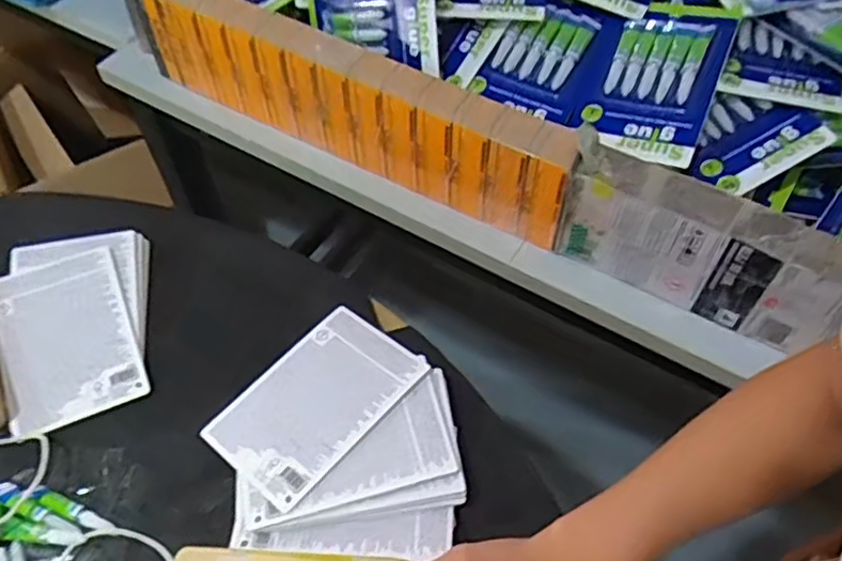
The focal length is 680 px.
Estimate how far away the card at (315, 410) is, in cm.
58.3
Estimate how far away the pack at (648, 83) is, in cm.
63.2
